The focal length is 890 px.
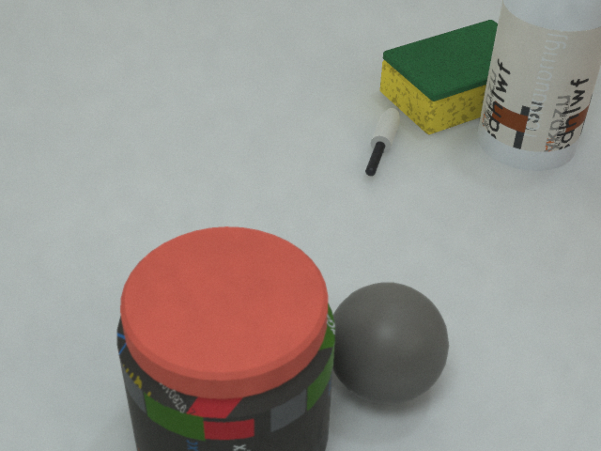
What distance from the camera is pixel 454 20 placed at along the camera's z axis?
2.288 ft

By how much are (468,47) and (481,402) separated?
272mm

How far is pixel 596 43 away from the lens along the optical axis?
50.6 centimetres

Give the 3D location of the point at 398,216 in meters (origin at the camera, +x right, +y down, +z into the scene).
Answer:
(0.058, -0.005, 0.527)

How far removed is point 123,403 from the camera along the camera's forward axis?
1.389 feet

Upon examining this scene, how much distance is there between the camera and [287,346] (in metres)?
0.329

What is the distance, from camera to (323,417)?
0.373m

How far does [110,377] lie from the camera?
435mm

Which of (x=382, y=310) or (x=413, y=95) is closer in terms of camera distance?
(x=382, y=310)

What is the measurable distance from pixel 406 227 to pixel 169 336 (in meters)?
0.222

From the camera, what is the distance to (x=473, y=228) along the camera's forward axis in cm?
52.0

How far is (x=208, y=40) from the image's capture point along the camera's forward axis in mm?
671

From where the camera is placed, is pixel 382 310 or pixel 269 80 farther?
pixel 269 80

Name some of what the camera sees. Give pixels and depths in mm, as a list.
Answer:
- plug [383,138]: 563 mm
- ball [389,343]: 390 mm
- sponge [440,76]: 578 mm
- jar [227,345]: 329 mm

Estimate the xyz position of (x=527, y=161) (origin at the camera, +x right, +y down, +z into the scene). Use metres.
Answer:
(0.140, -0.040, 0.556)

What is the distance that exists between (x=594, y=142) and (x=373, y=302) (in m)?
0.257

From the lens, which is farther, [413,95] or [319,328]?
[413,95]

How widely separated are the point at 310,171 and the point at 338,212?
42 millimetres
